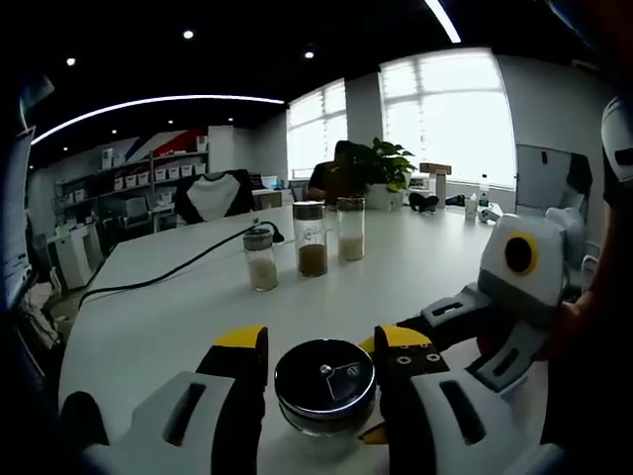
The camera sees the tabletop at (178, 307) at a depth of 0.246 metres.
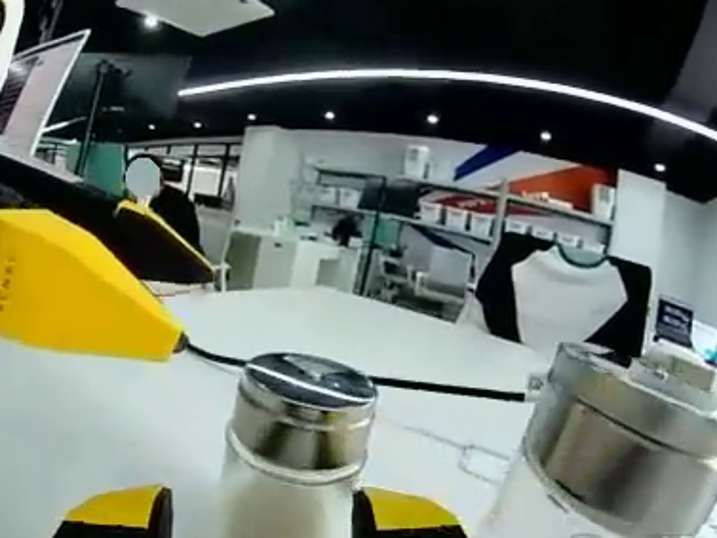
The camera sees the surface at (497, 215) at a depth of 4.601 metres.
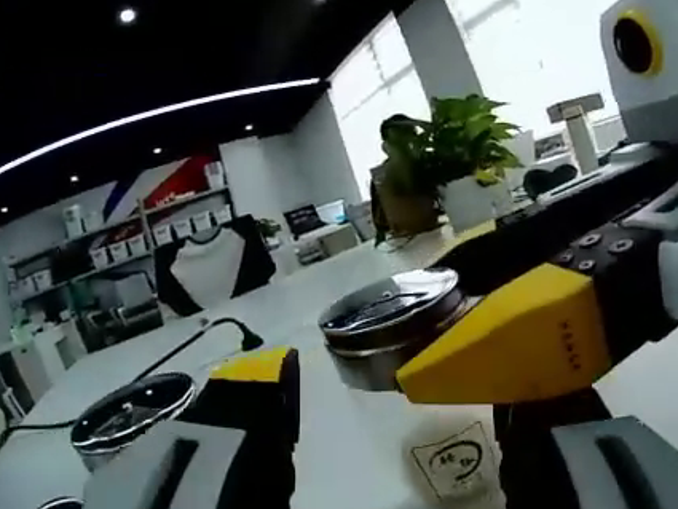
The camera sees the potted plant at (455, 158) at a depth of 0.805 metres.
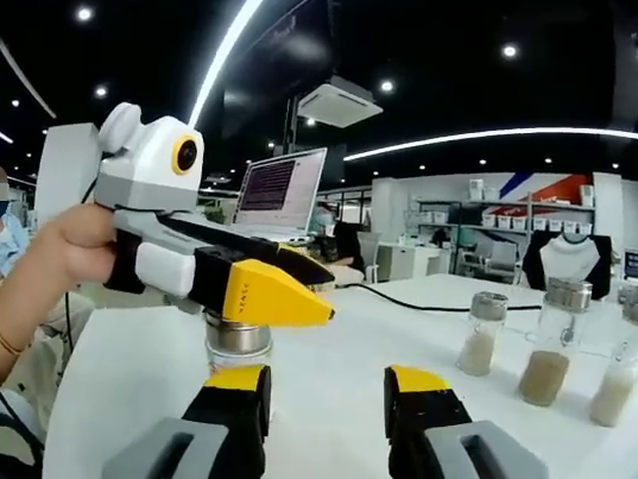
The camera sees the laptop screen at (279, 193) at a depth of 0.704 metres.
